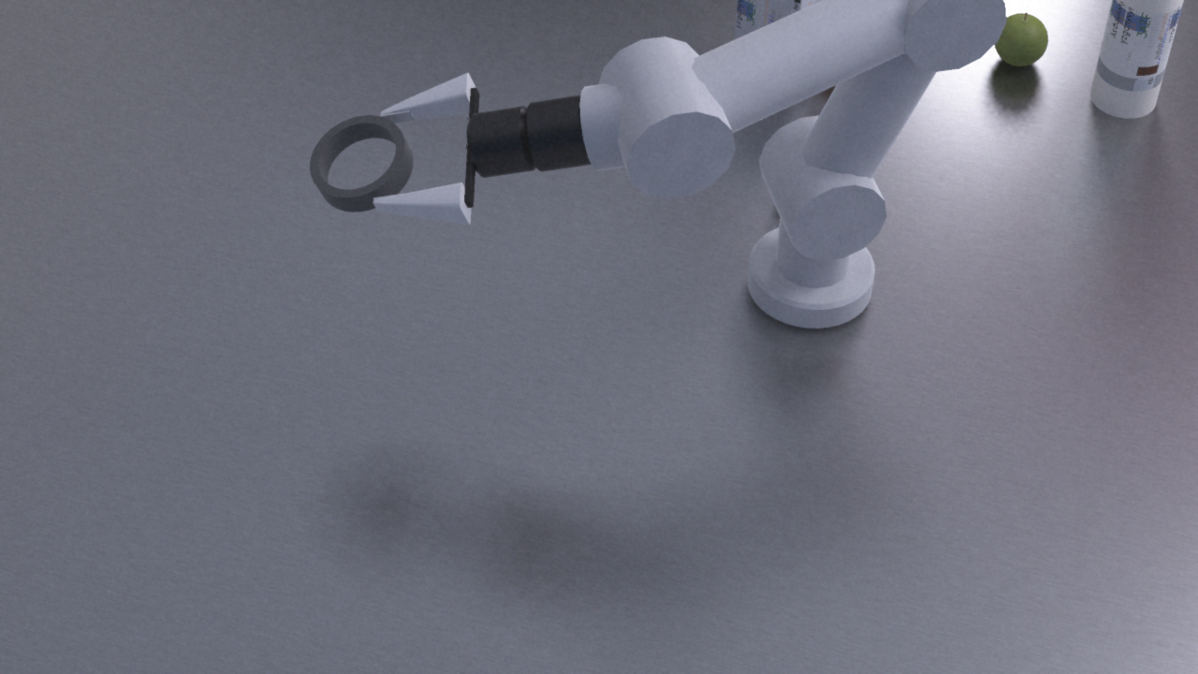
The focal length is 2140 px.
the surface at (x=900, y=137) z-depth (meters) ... 2.44
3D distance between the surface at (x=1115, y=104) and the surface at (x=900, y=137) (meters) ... 0.25
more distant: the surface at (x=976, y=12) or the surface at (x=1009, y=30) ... surface at (x=1009, y=30)
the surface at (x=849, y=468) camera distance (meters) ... 2.08
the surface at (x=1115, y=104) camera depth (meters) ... 2.46
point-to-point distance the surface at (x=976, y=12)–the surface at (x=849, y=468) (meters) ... 0.45
